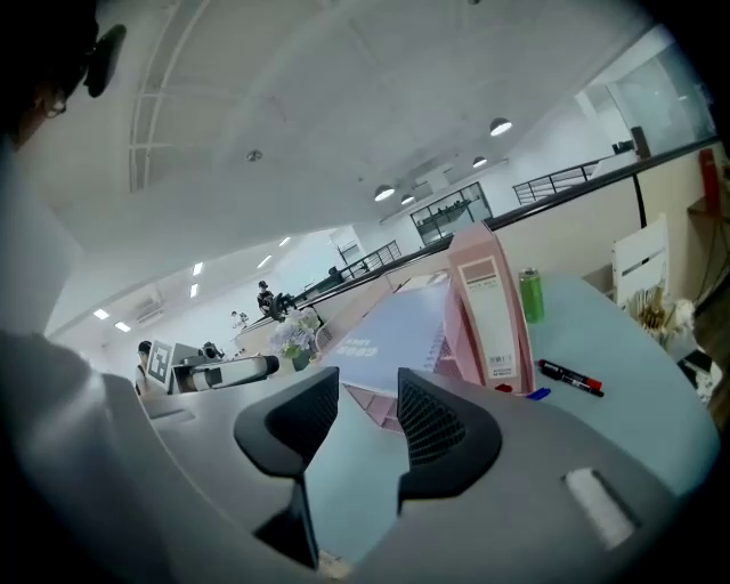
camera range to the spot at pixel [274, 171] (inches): 102.4
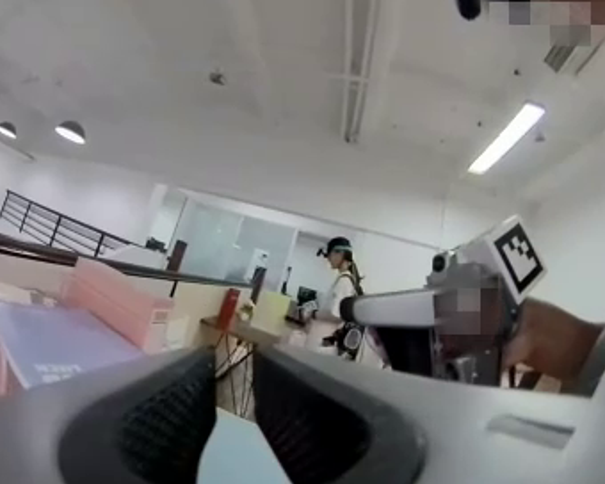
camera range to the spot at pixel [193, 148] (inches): 159.7
